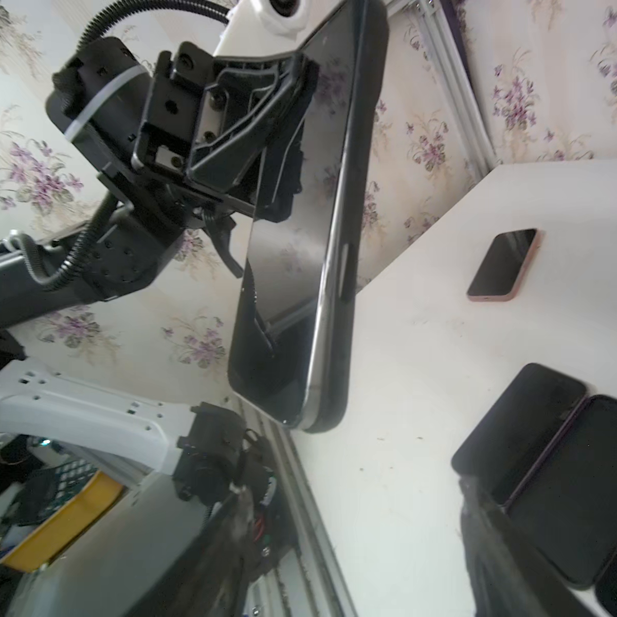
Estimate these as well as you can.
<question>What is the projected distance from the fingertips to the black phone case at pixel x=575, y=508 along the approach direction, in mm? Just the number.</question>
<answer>124</answer>
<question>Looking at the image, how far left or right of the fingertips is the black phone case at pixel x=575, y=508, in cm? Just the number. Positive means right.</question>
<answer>18.3</answer>
